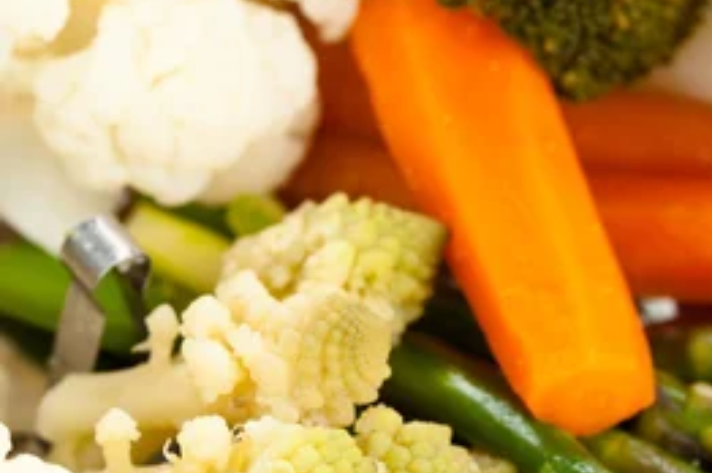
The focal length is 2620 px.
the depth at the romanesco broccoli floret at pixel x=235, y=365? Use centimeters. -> 35.4 cm
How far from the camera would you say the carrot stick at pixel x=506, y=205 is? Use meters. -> 0.376 m
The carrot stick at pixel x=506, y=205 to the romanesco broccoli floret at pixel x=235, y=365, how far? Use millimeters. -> 48 mm
